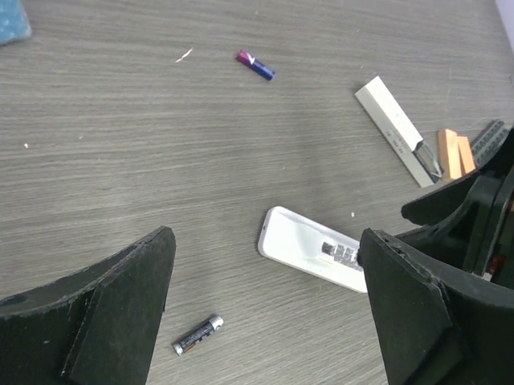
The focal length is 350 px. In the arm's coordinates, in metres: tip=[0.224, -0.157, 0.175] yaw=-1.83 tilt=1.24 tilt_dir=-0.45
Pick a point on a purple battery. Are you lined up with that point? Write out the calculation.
Purple battery: at (246, 58)
Where the gripper would land if lowered vertically: (182, 270)
Error right in the picture ≈ 0.043 m
Error up in the picture ≈ 0.217 m
Picture right, in the arm's axes = (cos(yaw), sin(yaw)) = (cos(-1.83), sin(-1.83)) = (-0.256, -0.967)
Picture up, in the arm's axes = (-sin(yaw), cos(yaw)) = (0.967, -0.256)
Move = error right × picture right + error up × picture up = 0.043 × (-0.256, -0.967) + 0.217 × (0.967, -0.256) = (0.199, -0.097) m
New position = tip + move = (0.224, -0.157) + (0.199, -0.097) = (0.423, -0.254) m
Distance to move = √(0.199² + (-0.097)²) = 0.221 m
Lined up (within 0.02 m)? 0.221 ≥ 0.02, so no
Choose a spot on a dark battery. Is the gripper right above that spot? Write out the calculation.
Dark battery: at (213, 324)
Where the gripper would land if lowered vertically: (182, 270)
Error right in the picture ≈ 0.026 m
Error up in the picture ≈ -0.043 m
Picture right, in the arm's axes = (cos(yaw), sin(yaw)) = (cos(-1.83), sin(-1.83)) = (-0.256, -0.967)
Picture up, in the arm's axes = (-sin(yaw), cos(yaw)) = (0.967, -0.256)
Move = error right × picture right + error up × picture up = 0.026 × (-0.256, -0.967) + (-0.043) × (0.967, -0.256) = (-0.048, -0.014) m
New position = tip + move = (0.224, -0.157) + (-0.048, -0.014) = (0.176, -0.171) m
Distance to move = √((-0.048)² + (-0.014)²) = 0.050 m
Lined up (within 0.02 m)? 0.050 ≥ 0.02, so no
